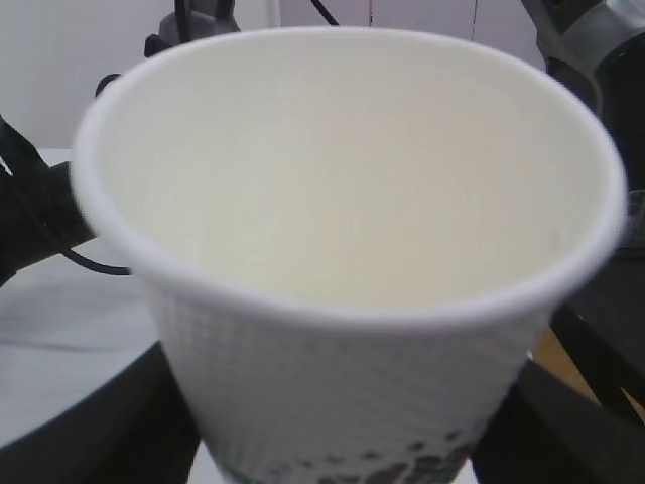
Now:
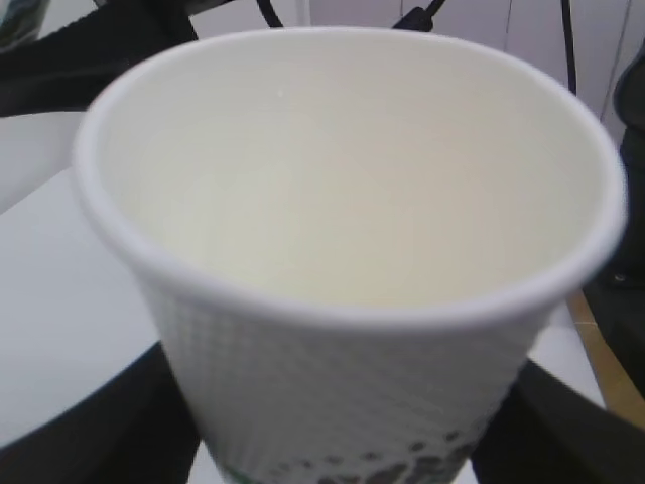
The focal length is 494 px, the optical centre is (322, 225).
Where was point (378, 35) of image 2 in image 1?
moved
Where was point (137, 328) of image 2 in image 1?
[84, 302]
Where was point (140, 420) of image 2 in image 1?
on the gripper
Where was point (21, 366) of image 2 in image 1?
out of view
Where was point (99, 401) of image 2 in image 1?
on the gripper
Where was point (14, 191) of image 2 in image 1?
out of view
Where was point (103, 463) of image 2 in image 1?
on the gripper
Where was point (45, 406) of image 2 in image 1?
out of view
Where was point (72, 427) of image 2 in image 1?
on the gripper
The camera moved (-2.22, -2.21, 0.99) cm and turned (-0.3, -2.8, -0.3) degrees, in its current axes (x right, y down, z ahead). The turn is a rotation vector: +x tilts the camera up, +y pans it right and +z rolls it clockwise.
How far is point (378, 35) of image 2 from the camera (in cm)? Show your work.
Same point in image 1: it moved, so can't triangulate
Depth ≈ 9.7 cm
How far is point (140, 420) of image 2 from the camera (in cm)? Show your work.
Same point in image 1: it moves with the camera, so can't triangulate
Depth ≈ 7.5 cm
